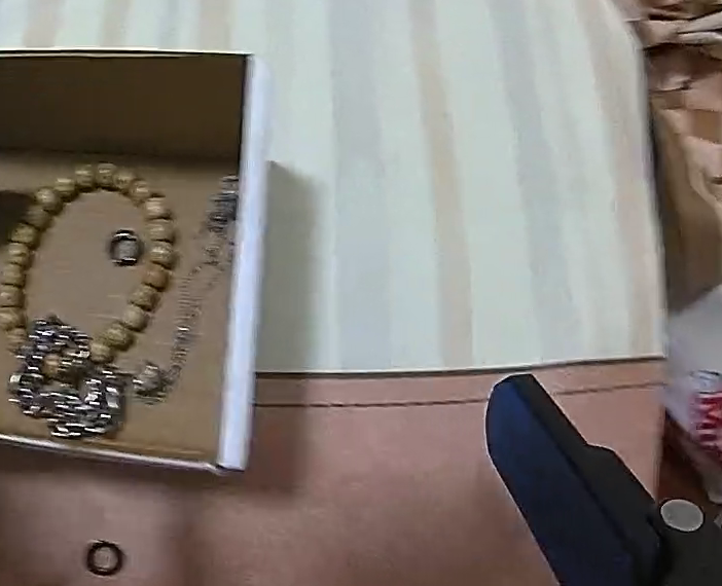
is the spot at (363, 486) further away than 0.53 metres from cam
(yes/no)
no
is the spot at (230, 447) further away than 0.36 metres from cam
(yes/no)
no
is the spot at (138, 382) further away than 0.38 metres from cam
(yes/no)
no
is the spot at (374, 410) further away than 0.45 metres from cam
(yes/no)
no
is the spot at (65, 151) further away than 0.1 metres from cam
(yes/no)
yes
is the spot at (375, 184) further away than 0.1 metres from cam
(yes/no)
yes
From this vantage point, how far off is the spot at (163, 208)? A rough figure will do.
0.23 metres
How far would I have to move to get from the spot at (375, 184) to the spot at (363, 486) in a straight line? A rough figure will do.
0.11 metres
